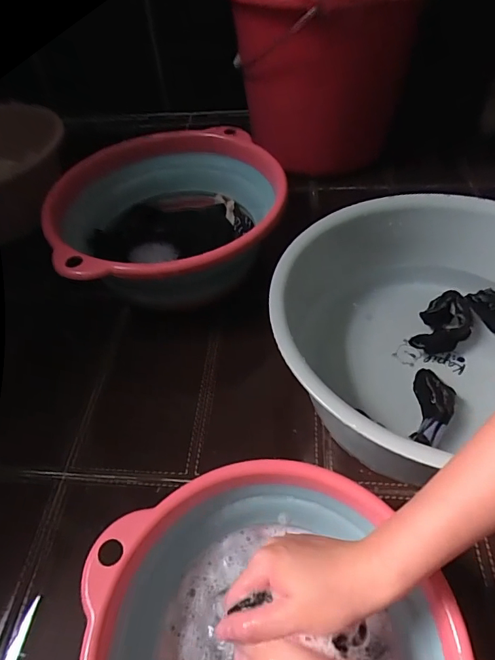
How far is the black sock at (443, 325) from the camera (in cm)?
56.7
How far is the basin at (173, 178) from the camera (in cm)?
67.7
